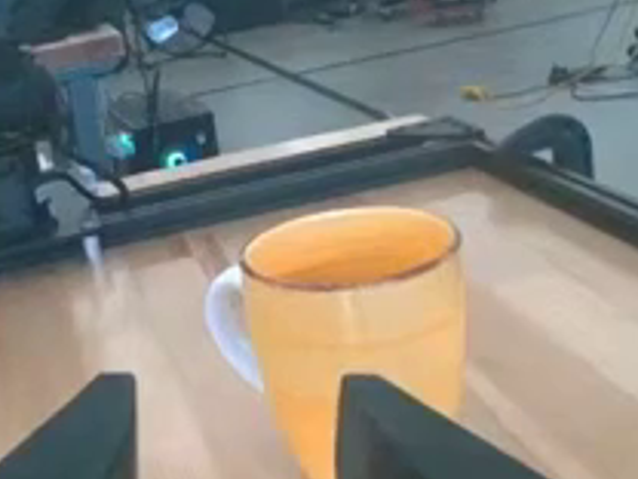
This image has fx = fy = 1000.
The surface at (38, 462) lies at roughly 8 cm from the camera.
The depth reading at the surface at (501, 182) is 80 cm.
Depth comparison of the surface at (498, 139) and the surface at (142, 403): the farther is the surface at (498, 139).
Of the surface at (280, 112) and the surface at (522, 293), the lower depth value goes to the surface at (522, 293).
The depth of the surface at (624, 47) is 468 cm.
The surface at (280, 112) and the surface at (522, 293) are 351 cm apart.
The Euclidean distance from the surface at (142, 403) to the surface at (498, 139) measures 41 cm.
